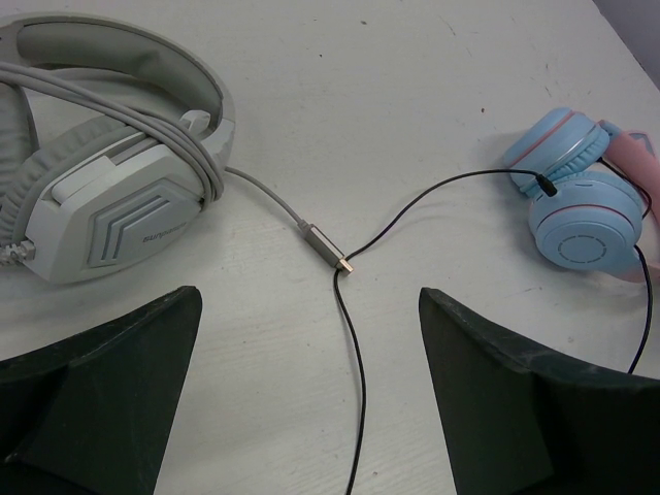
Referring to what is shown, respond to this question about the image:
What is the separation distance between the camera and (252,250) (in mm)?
306

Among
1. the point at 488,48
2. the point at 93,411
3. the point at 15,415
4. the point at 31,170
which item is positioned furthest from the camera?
the point at 488,48

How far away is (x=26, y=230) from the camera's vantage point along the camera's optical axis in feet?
0.645

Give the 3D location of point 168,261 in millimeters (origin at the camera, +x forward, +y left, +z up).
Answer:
(287, 109, -7)

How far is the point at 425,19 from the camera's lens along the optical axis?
0.469 meters

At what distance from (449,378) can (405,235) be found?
9.31 inches

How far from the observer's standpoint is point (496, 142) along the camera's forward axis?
0.414m

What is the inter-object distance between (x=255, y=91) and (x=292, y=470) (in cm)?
30.8

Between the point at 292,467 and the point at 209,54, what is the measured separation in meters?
0.351

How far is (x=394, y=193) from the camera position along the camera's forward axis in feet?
1.174

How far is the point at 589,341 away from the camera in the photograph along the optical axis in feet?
1.126

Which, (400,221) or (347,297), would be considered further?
(400,221)

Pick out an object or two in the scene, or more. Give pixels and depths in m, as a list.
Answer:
- grey-white headphones [113,206]: 0.204 m

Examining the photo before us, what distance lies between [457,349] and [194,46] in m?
0.373

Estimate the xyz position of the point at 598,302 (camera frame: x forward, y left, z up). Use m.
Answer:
(0.363, -0.250, -0.046)

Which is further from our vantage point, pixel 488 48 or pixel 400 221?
pixel 488 48

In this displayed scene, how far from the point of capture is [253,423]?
0.259 m

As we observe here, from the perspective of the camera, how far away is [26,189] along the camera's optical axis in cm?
19.1
